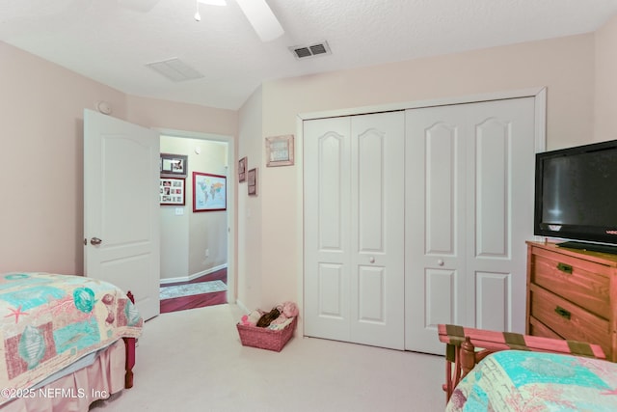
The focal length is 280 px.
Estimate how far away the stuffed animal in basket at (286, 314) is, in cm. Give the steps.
Opposite edges: (270, 322), (299, 311)
Real size: about 27.1 cm
Size in pixels = sqrt((299 - 270)^2 + (322 - 311)^2) = 31 px
Depth = focal length * real size / size in pixels = 280 * 27.1 / 31 = 244.8 cm
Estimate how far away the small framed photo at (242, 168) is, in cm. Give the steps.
Opposite edges: (242, 157), (242, 182)
Real size: about 28.6 cm
Size in pixels = 182 - 157 = 25 px
Depth = focal length * real size / size in pixels = 280 * 28.6 / 25 = 320.3 cm
